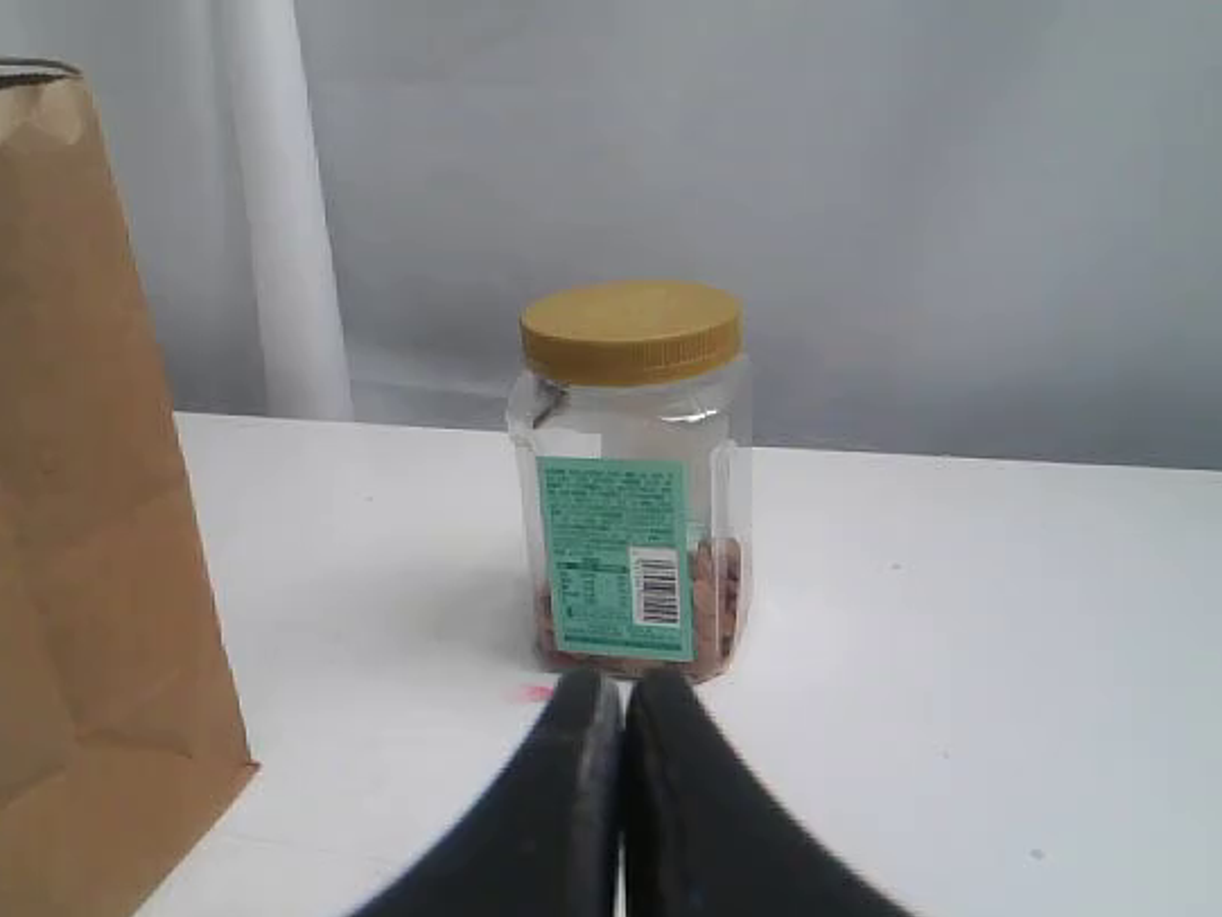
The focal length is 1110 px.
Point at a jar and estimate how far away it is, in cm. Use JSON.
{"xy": [635, 484], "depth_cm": 44.8}
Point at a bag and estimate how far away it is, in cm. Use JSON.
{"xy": [19, 590], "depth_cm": 33.5}
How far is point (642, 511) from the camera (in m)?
0.453
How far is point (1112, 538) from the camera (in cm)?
58.9
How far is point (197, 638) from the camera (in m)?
0.419
